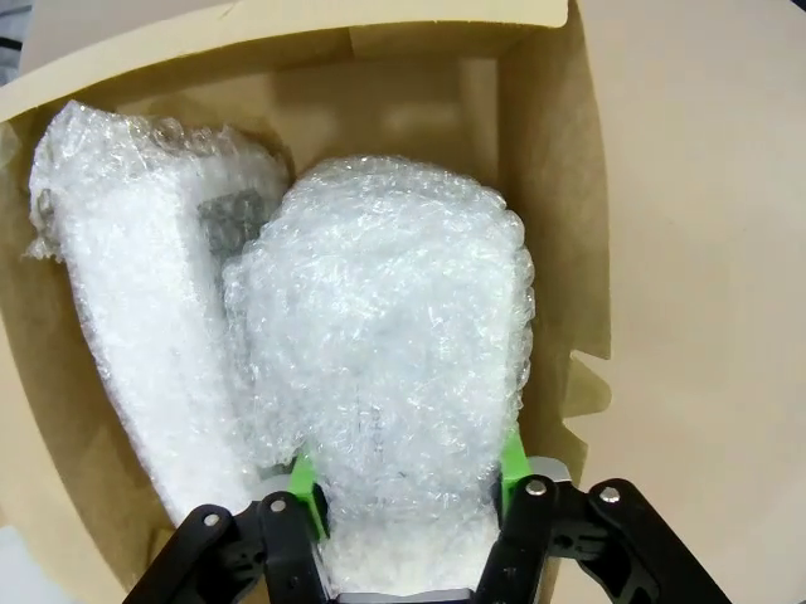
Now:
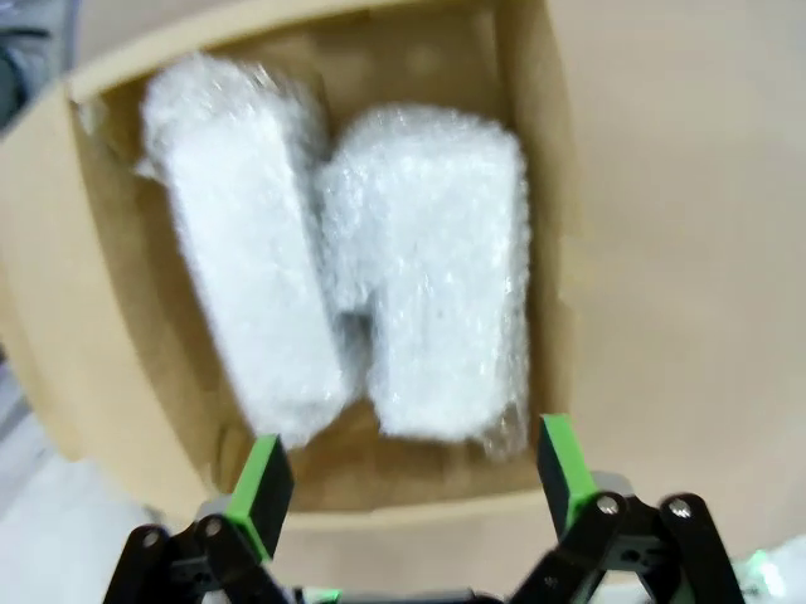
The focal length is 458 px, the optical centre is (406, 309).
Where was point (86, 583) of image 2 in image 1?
out of view
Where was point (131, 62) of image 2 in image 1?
[48, 86]
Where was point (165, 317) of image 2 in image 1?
[84, 405]
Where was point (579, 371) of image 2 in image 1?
hidden
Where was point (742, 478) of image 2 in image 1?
[723, 569]
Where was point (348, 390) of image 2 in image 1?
hidden
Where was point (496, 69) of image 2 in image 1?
[498, 131]
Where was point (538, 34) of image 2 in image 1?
[570, 90]
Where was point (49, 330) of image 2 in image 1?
out of view
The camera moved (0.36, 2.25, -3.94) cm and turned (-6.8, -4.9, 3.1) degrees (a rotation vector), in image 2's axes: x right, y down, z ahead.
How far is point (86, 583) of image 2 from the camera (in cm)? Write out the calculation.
In image 1: out of view, so can't triangulate
Estimated depth: about 107.5 cm
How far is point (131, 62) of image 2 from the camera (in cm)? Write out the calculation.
In image 1: (48, 86)
Lens distortion: too large to triangulate
Estimated depth: about 13.0 cm
